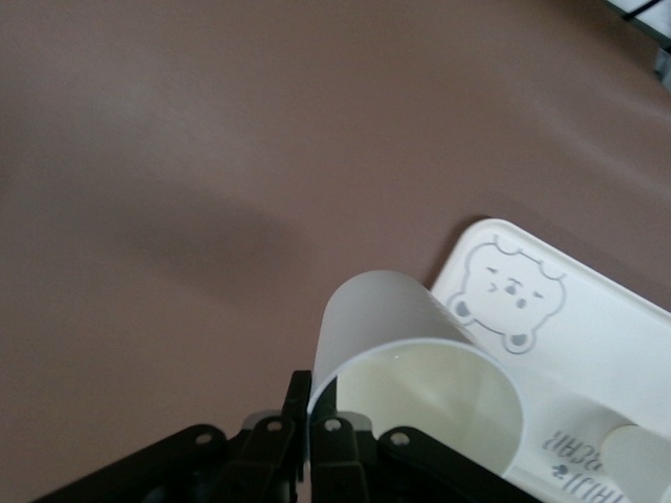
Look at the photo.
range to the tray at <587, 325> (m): 0.38
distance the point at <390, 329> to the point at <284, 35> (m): 0.31
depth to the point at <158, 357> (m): 0.37
